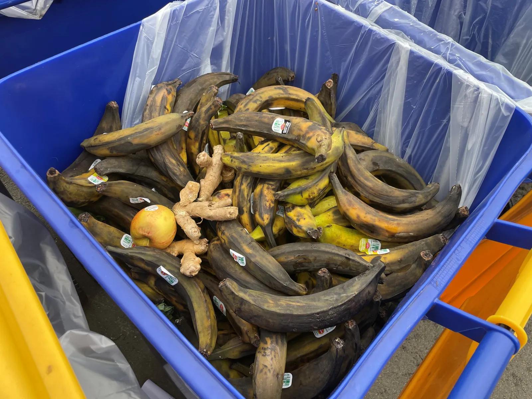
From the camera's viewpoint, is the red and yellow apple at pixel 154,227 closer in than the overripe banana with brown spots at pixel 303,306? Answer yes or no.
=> no
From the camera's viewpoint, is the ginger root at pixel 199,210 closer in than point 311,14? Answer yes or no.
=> yes
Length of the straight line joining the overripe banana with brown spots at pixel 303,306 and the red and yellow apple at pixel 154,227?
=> 295 millimeters
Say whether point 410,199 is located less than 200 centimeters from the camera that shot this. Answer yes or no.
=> yes
